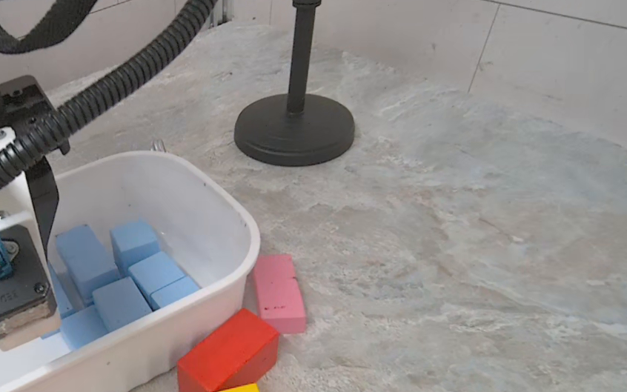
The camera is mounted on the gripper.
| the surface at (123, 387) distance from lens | 27.2 centimeters. |
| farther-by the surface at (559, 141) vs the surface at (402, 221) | 11.3 centimeters. |
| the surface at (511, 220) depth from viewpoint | 46.9 centimeters. |
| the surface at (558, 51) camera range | 57.7 centimeters. |
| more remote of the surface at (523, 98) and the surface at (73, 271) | The surface at (523, 98). |
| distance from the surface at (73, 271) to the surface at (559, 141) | 45.3 centimeters. |
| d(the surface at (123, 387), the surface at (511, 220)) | 33.1 centimeters. |
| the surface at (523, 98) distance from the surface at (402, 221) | 22.2 centimeters. |
